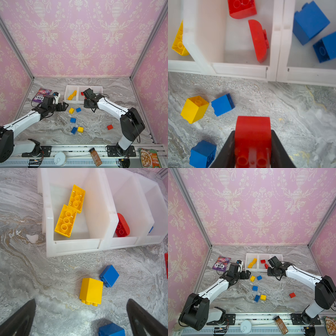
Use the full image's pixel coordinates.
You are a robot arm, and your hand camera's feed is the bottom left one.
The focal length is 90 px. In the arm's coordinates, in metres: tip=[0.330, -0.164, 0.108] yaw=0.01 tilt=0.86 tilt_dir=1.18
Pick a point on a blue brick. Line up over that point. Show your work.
Blue brick: pixel (109, 275)
Going straight down, the gripper lands at: (58, 294)
Error right in the picture: about 0.110 m
Error up in the picture: about 0.033 m
Picture right, in the arm's axes = (cos(yaw), sin(yaw)) = (cos(0.01), sin(0.01)) = (1.000, 0.010)
Picture up, in the arm's axes = (-sin(yaw), cos(yaw)) = (-0.010, 1.000)
Move = error right * picture right + error up * picture up = 0.110 * (1.000, 0.010) + 0.033 * (-0.010, 1.000) = (0.110, 0.034) m
New position = tip + move = (0.330, -0.164) + (0.110, 0.034) = (0.440, -0.130) m
Distance to move = sqrt(0.110^2 + 0.034^2) = 0.115 m
Already lined up (within 0.02 m)? 0.115 >= 0.02, so no
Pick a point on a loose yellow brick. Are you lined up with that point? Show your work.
Loose yellow brick: pixel (91, 291)
Going straight down, the gripper lands at: (58, 294)
Error right in the picture: about 0.051 m
Error up in the picture: about 0.004 m
Picture right, in the arm's axes = (cos(yaw), sin(yaw)) = (cos(0.01), sin(0.01)) = (1.000, 0.010)
Picture up, in the arm's axes = (-sin(yaw), cos(yaw)) = (-0.010, 1.000)
Move = error right * picture right + error up * picture up = 0.051 * (1.000, 0.010) + 0.004 * (-0.010, 1.000) = (0.051, 0.005) m
New position = tip + move = (0.330, -0.164) + (0.051, 0.005) = (0.381, -0.159) m
Distance to move = sqrt(0.051^2 + 0.005^2) = 0.051 m
Lined up (within 0.02 m)? 0.051 >= 0.02, so no
